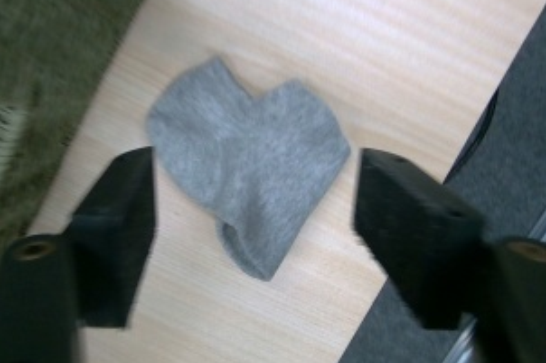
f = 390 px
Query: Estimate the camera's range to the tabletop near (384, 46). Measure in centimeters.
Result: The depth is 20.5 cm.
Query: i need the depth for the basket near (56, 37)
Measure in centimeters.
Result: Roughly 13.8 cm.
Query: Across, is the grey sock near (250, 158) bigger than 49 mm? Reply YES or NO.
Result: YES
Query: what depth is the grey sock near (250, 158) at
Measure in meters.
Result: It's 0.208 m away.
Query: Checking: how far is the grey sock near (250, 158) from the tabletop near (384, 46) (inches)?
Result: Roughly 3.6 in.
